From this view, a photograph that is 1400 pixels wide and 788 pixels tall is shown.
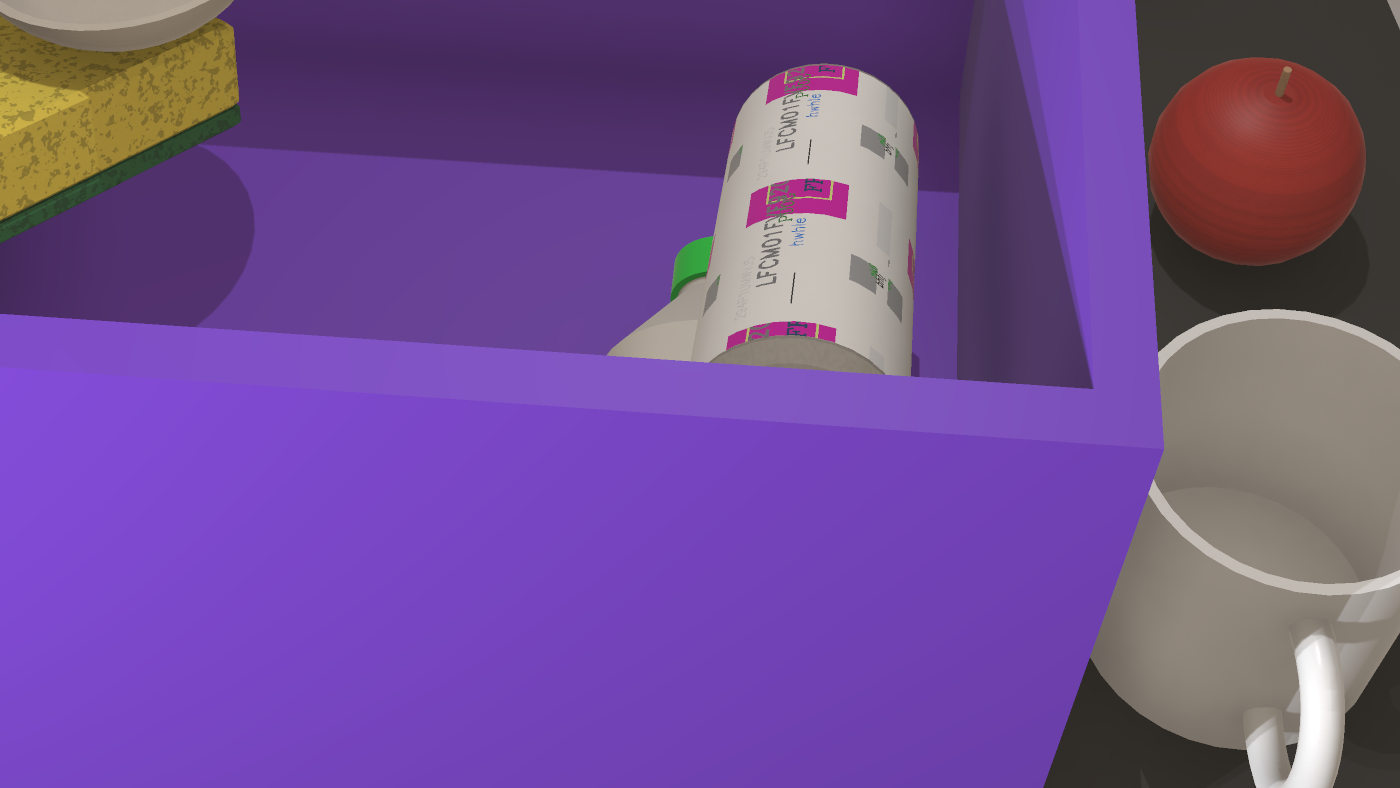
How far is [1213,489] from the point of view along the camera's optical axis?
556 millimetres

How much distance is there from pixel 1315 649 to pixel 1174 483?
11.1cm

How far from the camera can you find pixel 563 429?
315mm

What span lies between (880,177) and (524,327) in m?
0.147

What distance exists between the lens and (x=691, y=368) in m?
0.314

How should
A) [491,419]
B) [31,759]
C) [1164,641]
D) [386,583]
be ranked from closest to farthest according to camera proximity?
1. [491,419]
2. [386,583]
3. [31,759]
4. [1164,641]

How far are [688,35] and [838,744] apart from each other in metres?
0.305

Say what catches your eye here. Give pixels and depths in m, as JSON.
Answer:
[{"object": "mug", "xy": [1277, 504], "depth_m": 0.553}]

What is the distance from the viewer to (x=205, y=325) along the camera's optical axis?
1.943ft

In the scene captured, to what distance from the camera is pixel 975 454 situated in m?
0.311

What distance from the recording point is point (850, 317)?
17.25 inches

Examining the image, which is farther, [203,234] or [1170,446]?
[203,234]

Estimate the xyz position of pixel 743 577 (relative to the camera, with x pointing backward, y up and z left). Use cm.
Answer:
(-35.0, -3.4, -0.8)

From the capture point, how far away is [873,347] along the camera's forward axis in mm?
435

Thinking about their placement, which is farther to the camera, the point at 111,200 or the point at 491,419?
the point at 111,200

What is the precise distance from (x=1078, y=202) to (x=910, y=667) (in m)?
0.097

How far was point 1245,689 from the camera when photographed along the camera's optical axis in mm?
485

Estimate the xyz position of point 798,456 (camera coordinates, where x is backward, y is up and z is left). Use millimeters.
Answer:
(-316, -10, -16)
